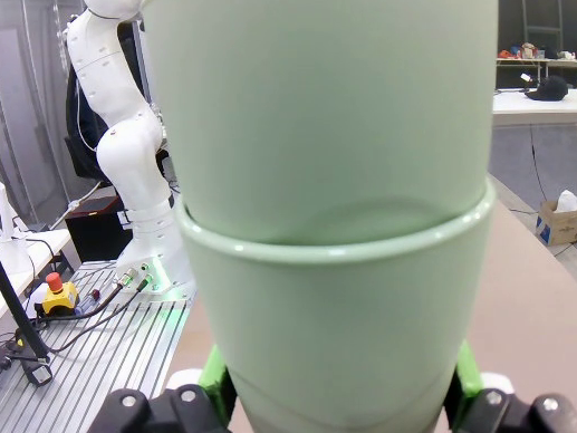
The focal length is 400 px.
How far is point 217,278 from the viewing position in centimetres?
7.9

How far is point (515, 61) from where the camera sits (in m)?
5.514

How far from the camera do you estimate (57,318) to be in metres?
0.828

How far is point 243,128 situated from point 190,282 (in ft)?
2.931

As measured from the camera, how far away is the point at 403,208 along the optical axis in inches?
2.57

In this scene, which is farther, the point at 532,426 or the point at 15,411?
the point at 15,411

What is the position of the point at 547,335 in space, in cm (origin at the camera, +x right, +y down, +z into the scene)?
(33.2, 15.5, 42.6)

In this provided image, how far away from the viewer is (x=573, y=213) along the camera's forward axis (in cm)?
192.6

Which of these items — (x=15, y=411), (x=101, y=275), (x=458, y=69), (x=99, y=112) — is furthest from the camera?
(x=101, y=275)

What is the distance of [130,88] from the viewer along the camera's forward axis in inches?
30.26

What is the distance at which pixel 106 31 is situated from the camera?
689mm

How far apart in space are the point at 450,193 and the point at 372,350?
35mm

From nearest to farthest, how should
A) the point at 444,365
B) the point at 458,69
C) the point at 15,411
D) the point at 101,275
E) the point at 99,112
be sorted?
1. the point at 458,69
2. the point at 444,365
3. the point at 15,411
4. the point at 99,112
5. the point at 101,275

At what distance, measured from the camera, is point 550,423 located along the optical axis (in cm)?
7.1

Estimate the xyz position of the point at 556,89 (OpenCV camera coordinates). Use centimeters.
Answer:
(137.4, -66.1, 167.1)

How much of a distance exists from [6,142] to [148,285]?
10.099 feet

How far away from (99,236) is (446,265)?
2481 mm

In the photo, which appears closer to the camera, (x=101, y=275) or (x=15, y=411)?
(x=15, y=411)

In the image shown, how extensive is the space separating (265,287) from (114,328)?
85.9cm

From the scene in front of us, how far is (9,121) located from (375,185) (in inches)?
154.70

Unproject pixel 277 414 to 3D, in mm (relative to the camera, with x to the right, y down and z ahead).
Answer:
(-3, 50, 93)

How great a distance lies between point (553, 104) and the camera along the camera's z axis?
1.632 metres

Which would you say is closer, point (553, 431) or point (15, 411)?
point (553, 431)
